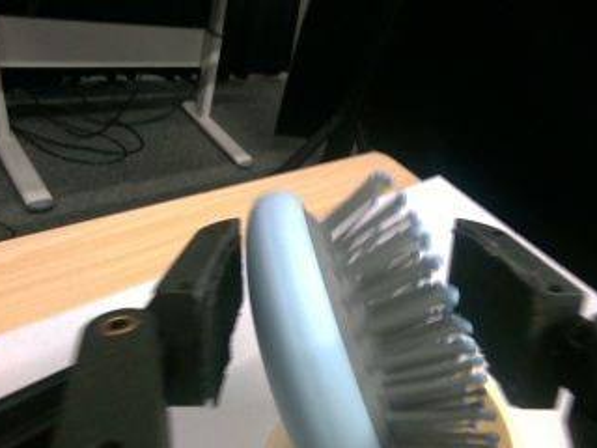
What's the distance to the spot at column 64, row 219 from the camera position?

1.18 metres.

Which one is deeper in the image, the spot at column 159, row 124 or the spot at column 230, row 81?

The spot at column 230, row 81.

I want to know how far the spot at column 387, row 58 is from the camera.

1.38 metres.

I'd like the distance from the camera to the spot at column 444, row 81.

1.26 metres.

Out of the spot at column 118, row 126 and the spot at column 448, row 122, which is closer in?

The spot at column 448, row 122.

